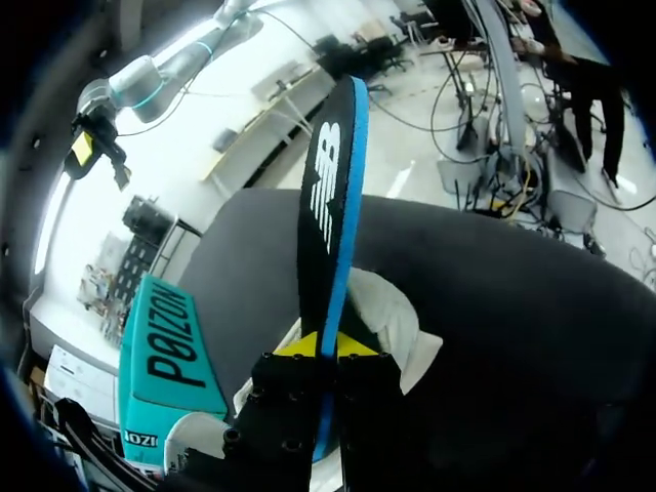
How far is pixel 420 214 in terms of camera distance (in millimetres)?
236

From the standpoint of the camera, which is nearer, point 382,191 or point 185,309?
point 185,309

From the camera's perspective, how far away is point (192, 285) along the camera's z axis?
1.827 feet

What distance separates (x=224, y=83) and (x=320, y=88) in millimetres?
1740

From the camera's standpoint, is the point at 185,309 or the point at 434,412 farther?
the point at 185,309

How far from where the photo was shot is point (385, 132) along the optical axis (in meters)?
1.770

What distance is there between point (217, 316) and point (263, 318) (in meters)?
0.156

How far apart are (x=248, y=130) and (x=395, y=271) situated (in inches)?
102.38

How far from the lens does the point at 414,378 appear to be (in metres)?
0.149

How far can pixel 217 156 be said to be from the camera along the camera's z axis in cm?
228.9

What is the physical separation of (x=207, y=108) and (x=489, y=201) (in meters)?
3.172

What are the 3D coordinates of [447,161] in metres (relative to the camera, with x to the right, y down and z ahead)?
(0.505, -0.389, 0.768)

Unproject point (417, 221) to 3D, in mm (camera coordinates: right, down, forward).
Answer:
(102, -35, 234)

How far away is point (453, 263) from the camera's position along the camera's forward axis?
186mm

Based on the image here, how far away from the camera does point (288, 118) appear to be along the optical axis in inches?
100.21

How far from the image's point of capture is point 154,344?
249 mm

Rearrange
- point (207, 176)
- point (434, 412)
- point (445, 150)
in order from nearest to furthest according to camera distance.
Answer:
point (434, 412)
point (445, 150)
point (207, 176)
